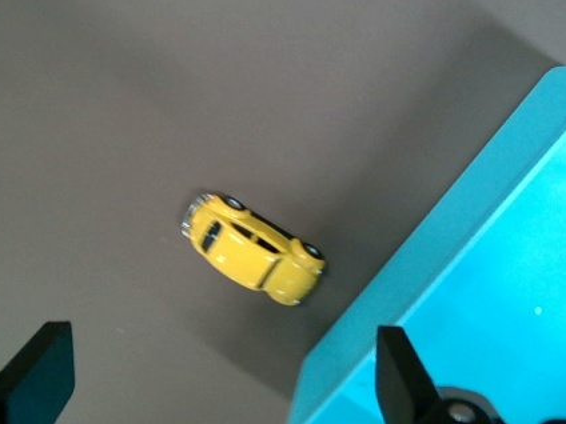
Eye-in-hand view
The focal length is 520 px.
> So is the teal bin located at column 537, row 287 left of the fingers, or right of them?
right
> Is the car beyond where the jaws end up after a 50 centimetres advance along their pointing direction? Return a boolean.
false
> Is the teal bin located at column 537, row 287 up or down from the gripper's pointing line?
down
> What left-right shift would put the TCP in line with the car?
right: 0.3 centimetres
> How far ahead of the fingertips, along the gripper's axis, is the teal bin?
20.6 centimetres
